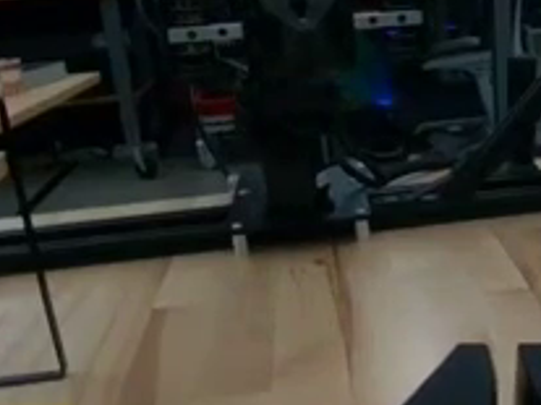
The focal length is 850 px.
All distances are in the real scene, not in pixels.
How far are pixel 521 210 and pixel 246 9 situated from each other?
0.342 metres

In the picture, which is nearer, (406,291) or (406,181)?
(406,291)

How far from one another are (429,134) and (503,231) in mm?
2287

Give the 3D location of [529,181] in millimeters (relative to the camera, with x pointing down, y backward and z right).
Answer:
(-21, -789, 249)

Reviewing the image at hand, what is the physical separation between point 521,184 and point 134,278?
1.185ft

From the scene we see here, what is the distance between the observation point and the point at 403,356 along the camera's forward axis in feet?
1.751

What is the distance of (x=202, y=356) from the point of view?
1.901 ft

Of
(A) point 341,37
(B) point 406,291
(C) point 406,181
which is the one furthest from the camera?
(C) point 406,181

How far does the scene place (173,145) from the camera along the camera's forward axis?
4.414 meters

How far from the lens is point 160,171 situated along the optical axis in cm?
418.9

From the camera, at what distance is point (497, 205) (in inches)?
30.25

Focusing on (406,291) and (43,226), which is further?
(43,226)

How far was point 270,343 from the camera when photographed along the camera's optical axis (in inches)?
22.87

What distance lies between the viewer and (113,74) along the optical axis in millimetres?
4227

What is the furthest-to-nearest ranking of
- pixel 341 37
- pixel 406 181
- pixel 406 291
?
1. pixel 406 181
2. pixel 406 291
3. pixel 341 37

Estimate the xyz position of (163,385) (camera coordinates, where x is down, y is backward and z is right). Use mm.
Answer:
(115, -547, -64)

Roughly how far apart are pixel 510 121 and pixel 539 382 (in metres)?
0.706

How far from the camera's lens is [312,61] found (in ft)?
1.878

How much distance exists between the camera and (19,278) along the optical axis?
2.580 feet

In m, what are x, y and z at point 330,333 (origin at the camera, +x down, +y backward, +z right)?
(0.090, -0.585, 0.043)

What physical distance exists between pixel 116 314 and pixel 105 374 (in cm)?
9.6

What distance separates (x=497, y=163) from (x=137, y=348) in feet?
1.216
